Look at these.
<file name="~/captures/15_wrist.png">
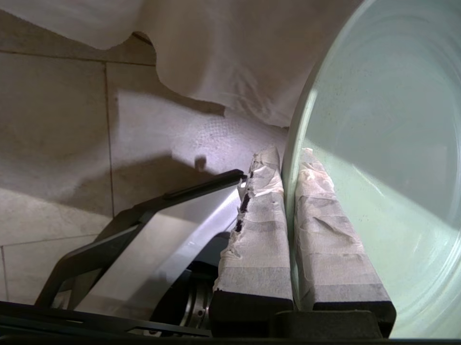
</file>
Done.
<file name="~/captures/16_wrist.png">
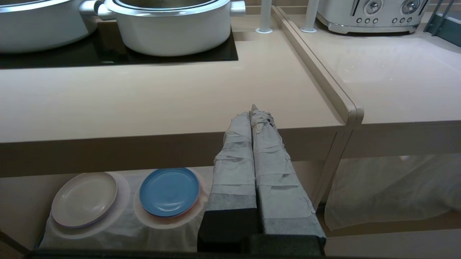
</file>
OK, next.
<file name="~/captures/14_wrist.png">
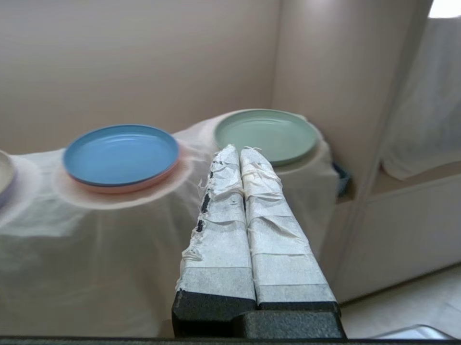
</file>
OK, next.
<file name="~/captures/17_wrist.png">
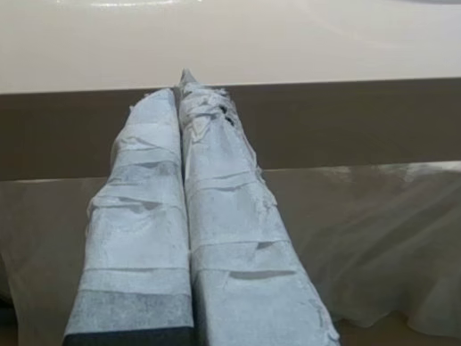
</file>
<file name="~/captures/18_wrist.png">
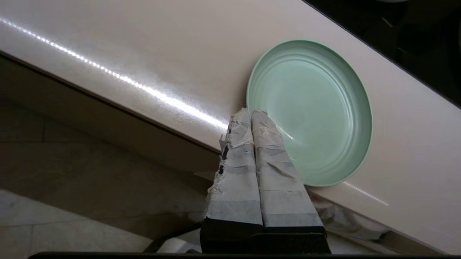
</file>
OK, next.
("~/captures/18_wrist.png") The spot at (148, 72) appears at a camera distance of 0.266 m.
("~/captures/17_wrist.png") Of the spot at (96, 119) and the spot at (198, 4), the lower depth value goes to the spot at (96, 119).
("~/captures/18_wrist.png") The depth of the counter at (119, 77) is 0.254 m.
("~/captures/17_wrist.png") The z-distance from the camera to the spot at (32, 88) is 0.405 m.
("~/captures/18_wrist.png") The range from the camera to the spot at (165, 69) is 0.273 m.
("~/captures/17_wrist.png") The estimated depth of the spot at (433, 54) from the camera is 0.491 m.
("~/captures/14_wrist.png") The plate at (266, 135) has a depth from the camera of 0.641 m.
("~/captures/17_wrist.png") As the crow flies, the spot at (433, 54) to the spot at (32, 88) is 0.321 m.
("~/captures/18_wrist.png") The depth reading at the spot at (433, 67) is 0.449 m.
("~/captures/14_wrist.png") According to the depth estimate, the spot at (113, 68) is 0.652 m from the camera.
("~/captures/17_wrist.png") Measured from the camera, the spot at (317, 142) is 0.490 m away.
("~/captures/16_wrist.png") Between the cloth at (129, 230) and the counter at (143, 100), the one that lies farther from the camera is the cloth.
